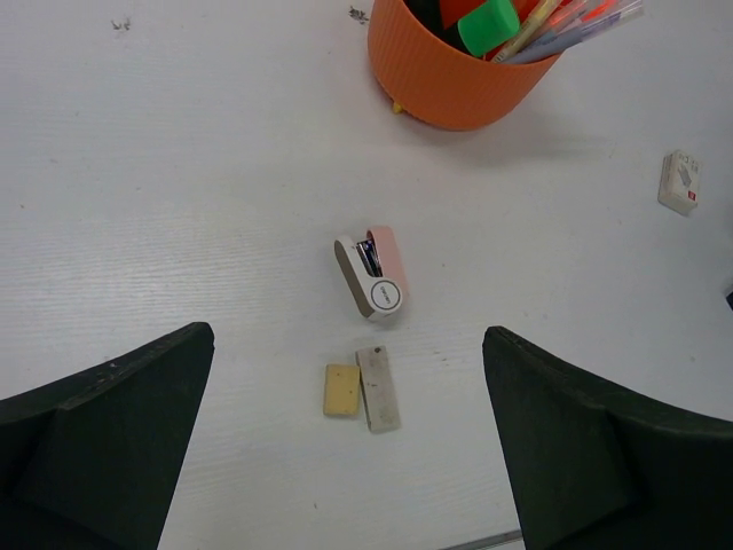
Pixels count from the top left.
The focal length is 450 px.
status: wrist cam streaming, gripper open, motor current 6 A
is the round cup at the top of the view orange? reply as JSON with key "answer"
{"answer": "yes"}
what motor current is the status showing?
6 A
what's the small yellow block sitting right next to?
a longer grey block
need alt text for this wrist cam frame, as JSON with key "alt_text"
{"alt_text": "Dark gripper fingers over a white table with a small pink and white stapler, two small blocks and an orange cup of pens"}
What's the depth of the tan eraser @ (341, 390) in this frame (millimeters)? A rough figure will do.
293 mm
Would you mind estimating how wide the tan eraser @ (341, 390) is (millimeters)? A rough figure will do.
23 mm
